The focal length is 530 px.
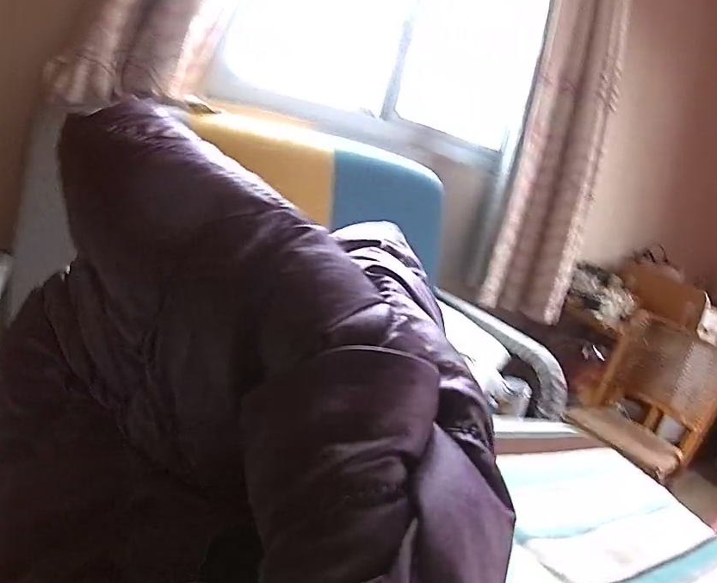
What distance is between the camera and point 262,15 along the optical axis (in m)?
1.450

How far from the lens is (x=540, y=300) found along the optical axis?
5.942 ft

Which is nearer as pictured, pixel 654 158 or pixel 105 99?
pixel 105 99

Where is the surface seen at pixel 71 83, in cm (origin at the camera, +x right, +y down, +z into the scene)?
(-68.3, -53.4, 109.6)

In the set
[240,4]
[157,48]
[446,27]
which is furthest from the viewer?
[446,27]

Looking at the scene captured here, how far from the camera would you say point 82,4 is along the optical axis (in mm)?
1134

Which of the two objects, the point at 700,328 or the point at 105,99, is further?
the point at 700,328

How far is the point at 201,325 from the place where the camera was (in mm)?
102

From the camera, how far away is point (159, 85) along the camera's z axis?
1205mm

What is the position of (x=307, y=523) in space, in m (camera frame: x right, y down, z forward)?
(-0.007, 0.033, 0.072)

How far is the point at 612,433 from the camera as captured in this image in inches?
53.43

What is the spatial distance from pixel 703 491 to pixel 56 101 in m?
2.613

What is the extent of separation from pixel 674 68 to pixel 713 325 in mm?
1196

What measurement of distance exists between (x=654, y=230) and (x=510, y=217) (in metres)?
1.035

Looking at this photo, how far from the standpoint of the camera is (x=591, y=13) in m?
1.593

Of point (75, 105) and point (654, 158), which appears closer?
point (75, 105)

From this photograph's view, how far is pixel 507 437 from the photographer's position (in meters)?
0.695

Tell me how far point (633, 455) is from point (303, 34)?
1.548 meters

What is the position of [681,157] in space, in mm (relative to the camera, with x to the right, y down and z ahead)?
(1576, -709, 2214)

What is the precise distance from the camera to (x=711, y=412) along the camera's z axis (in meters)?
1.269

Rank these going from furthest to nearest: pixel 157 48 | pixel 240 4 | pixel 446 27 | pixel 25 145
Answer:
pixel 446 27, pixel 240 4, pixel 157 48, pixel 25 145

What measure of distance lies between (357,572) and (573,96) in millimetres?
1925

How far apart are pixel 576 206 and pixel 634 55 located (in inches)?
35.41
